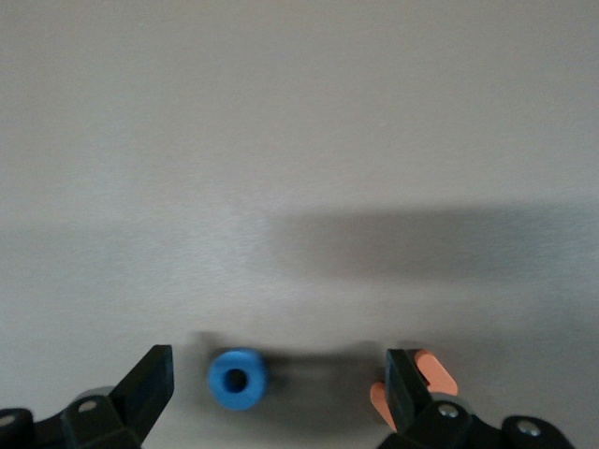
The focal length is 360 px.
Operator: How much distance separates the camera from the orange letter at [431, 372]? A rough figure will do.
Robot: 143 millimetres
Operator: Which is the far one, the point at [22, 381] or the point at [516, 243]?
Robot: the point at [22, 381]
Operator: Distance from the point at [533, 305] to the orange letter at [431, 372]? A rough figure will do.
Robot: 50 millimetres
Operator: Need depth of the point at [491, 237] from the camera. A rough figure will do.
Robot: 150 millimetres
Operator: Tell me the distance from the camera to the point at [232, 226]. A rough figure will do.
Robot: 166 millimetres
Operator: Is the point at [240, 132] more than 300 millimetres from where the picture was taken? True or false?
Robot: false
Operator: Give me the range from the camera to the point at [533, 305]. A rough figure will do.
Robot: 146 millimetres
Operator: What's the z-distance of the point at [421, 44] from the camera? A rough figure will do.
Robot: 159 millimetres
